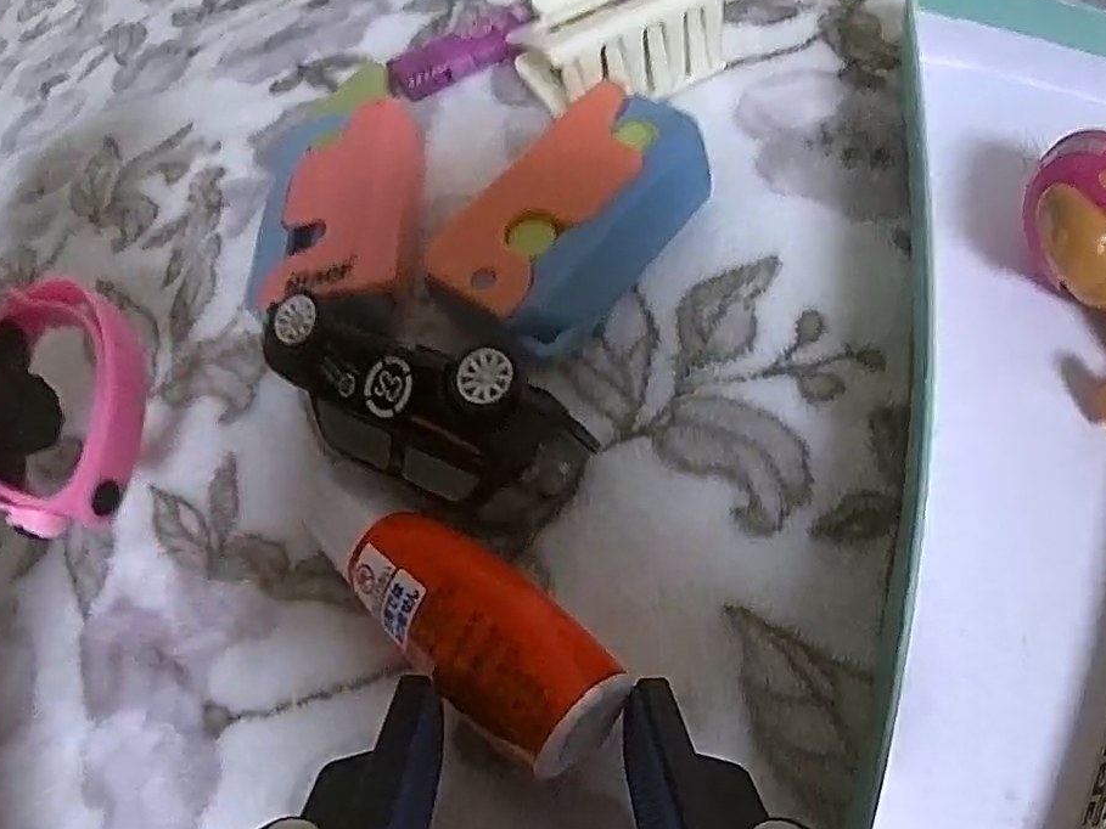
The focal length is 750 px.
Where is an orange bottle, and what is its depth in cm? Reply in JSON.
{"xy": [466, 618], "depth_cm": 11.5}
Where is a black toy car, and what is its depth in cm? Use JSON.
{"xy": [453, 426], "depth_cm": 12.4}
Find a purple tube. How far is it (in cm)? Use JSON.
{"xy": [473, 46], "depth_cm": 19.3}
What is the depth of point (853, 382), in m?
0.141
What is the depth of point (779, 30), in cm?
18.2
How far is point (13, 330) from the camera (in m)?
0.152
